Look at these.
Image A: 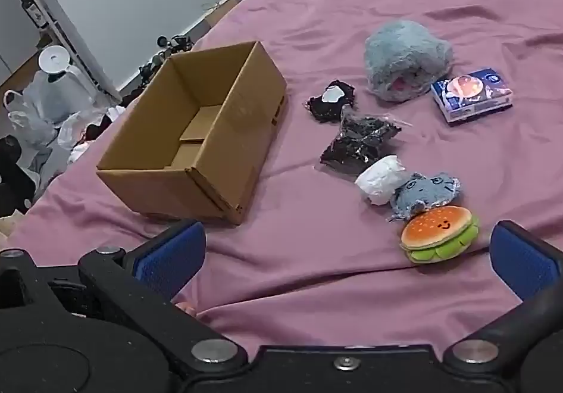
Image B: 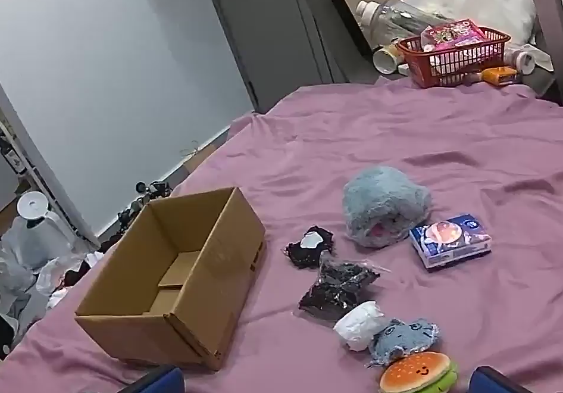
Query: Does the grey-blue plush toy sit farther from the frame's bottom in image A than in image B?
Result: yes
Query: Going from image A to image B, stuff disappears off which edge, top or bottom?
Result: bottom
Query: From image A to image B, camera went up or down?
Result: up
